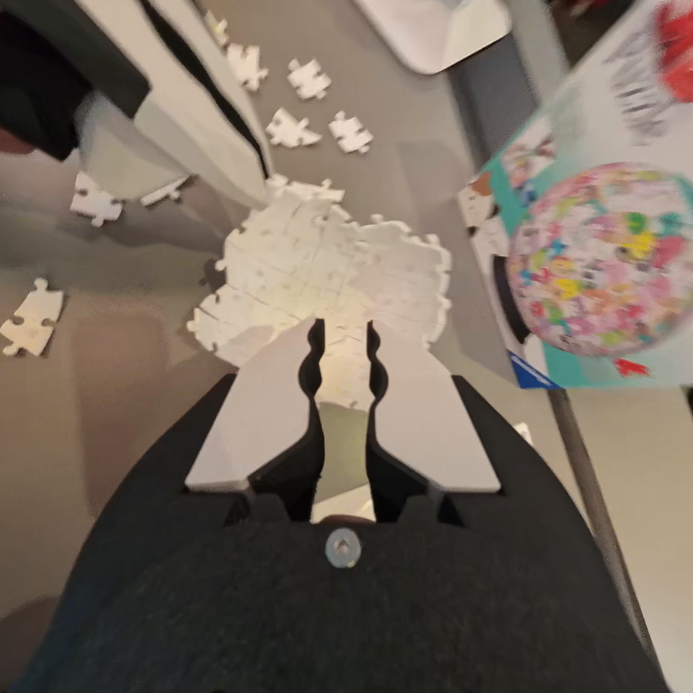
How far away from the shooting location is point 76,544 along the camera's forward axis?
0.17 metres

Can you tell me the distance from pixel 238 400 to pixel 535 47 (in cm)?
51.6

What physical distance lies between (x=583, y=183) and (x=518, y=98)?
228 millimetres

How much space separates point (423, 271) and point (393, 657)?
158 mm

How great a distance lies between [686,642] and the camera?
0.26 meters

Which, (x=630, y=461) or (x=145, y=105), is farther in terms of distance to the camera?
(x=630, y=461)

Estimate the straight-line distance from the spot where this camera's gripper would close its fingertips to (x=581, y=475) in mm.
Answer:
277

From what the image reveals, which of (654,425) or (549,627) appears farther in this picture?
(654,425)

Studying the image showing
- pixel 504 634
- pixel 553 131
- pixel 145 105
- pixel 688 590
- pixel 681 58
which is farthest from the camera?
pixel 688 590

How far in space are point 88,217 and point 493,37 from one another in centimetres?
43.9

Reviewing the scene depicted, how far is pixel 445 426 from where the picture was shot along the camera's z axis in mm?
76

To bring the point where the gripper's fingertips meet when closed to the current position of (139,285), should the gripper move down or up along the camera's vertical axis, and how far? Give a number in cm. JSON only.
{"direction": "up", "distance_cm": 3.1}

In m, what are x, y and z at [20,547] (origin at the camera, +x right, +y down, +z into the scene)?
(-0.179, 0.110, 0.159)

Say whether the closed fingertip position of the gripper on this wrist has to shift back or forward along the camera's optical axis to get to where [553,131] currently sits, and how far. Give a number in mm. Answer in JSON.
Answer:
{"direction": "forward", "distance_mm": 45}

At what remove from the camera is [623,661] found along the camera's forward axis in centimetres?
4.1

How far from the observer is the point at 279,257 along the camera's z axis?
0.579 feet

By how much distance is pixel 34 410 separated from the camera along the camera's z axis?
17.1 cm

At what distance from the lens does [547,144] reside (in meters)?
0.19

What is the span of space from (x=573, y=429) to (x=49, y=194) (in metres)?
0.45

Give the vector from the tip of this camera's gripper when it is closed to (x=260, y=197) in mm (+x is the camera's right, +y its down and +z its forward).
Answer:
(-38, -57, -11)

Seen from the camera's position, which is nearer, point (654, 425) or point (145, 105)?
point (145, 105)

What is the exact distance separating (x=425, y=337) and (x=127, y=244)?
207 millimetres

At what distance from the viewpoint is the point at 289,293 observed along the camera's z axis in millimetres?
188

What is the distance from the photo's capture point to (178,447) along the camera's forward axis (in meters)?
0.07

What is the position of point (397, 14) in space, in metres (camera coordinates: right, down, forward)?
(0.051, -0.330, 0.289)

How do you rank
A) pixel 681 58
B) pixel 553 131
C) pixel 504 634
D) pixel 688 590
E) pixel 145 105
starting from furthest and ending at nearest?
pixel 688 590 → pixel 553 131 → pixel 681 58 → pixel 145 105 → pixel 504 634

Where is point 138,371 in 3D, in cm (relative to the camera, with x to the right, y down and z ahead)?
(-13.4, 1.6, 18.8)
